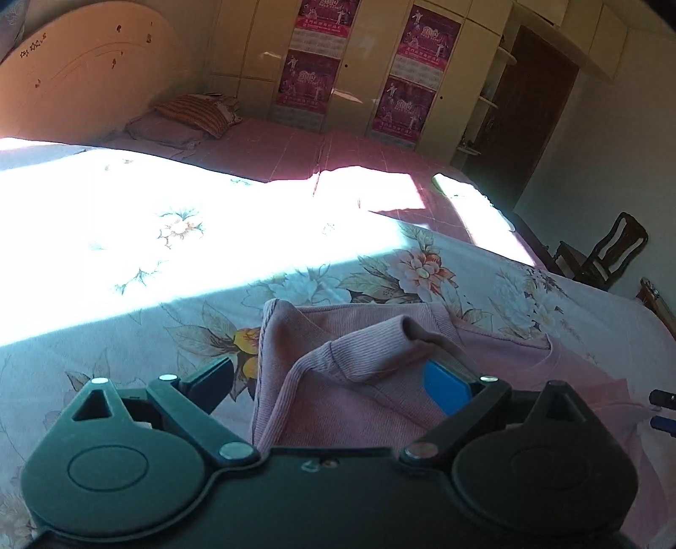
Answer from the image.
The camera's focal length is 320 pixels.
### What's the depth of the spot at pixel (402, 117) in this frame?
roughly 213.7 centimeters

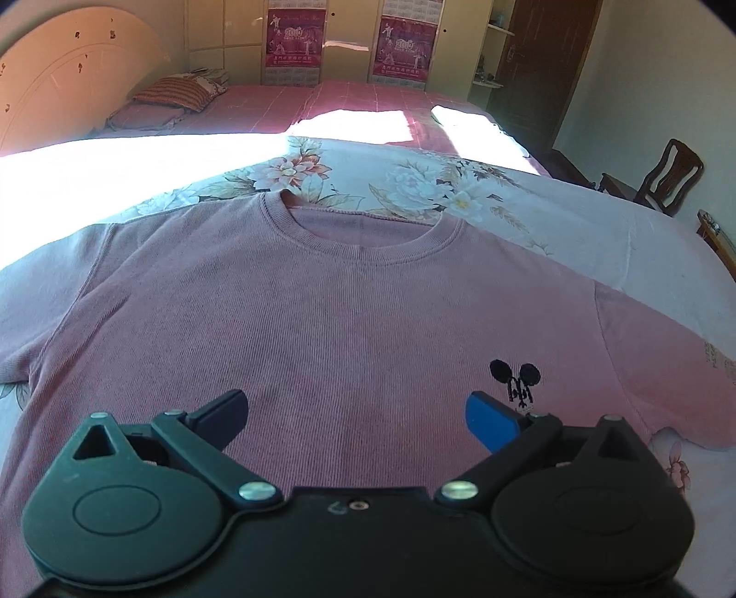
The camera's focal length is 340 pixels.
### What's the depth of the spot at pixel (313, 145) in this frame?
roughly 44.4 centimeters

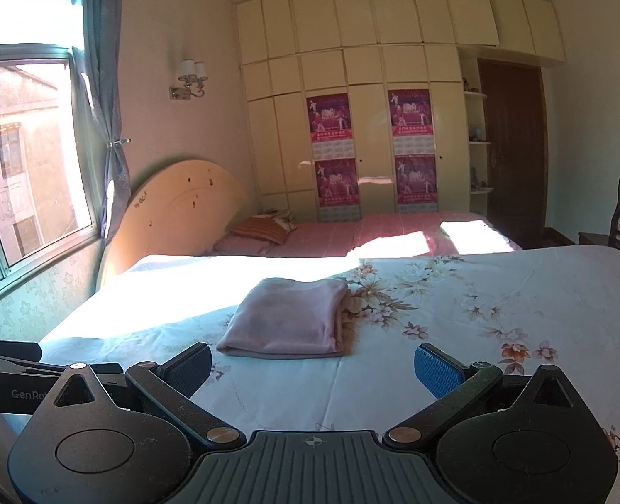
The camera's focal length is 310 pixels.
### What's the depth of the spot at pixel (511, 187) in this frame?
roughly 295.0 centimeters

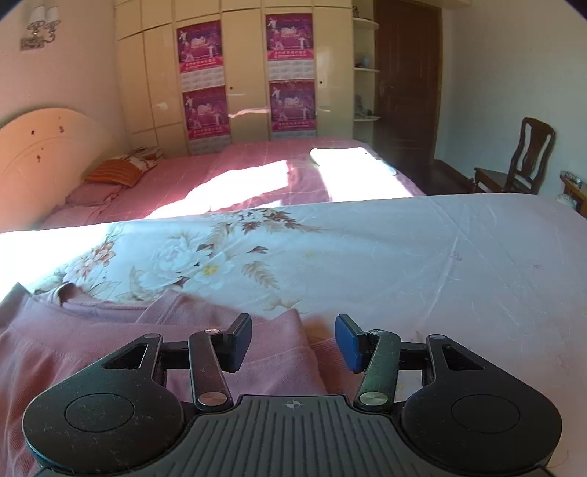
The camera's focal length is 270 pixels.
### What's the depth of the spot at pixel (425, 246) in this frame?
roughly 31.1 centimeters

